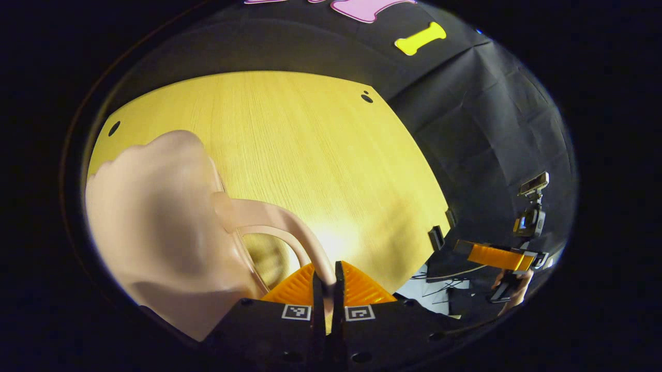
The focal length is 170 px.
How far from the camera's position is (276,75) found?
14.26 inches

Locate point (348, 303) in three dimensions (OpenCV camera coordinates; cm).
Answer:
(0.8, 7.5, 7.6)

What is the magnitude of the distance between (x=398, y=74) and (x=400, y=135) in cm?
34.4

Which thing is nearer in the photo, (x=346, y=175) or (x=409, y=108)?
(x=346, y=175)

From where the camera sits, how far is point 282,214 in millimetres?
133

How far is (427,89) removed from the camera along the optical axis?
659mm

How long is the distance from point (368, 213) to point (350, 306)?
279 mm

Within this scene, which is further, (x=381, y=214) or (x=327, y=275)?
(x=381, y=214)

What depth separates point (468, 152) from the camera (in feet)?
2.177

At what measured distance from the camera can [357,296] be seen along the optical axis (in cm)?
8.2

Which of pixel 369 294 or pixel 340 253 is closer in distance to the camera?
pixel 369 294

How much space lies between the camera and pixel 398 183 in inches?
17.04

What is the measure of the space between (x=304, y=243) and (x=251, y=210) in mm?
58

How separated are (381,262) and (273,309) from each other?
30.4cm

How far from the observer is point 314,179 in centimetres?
31.0

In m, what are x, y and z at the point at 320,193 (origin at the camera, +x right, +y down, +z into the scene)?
(-0.025, 0.008, 0.305)

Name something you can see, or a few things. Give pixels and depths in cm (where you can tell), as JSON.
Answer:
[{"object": "wooden table", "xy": [311, 139], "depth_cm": 34.0}, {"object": "pink suitcase", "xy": [155, 216]}]

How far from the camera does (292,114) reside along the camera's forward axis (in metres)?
0.342
